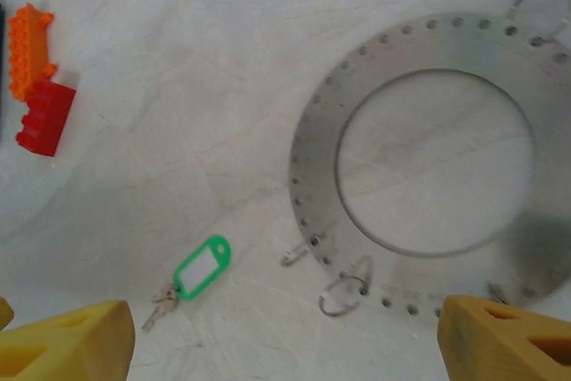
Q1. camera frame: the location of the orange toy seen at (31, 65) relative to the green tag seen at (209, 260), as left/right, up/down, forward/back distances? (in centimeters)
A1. Left: 19.2 cm, up: 15.4 cm and forward: 13.0 cm

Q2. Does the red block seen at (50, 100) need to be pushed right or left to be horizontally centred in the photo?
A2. Right

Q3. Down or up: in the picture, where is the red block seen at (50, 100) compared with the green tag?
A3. Up

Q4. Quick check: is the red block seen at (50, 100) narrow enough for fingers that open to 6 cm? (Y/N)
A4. Y

